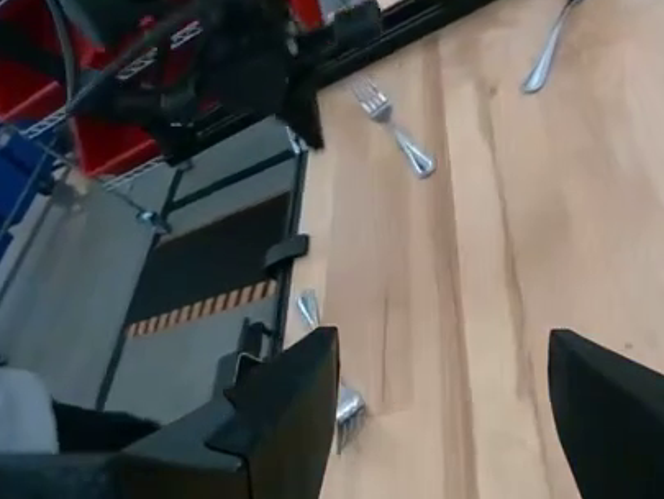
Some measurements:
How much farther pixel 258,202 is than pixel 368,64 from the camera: 1618 mm.
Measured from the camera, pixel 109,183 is 2424 mm away.
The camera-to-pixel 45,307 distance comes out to 3043 mm.
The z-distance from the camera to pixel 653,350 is 308 mm.
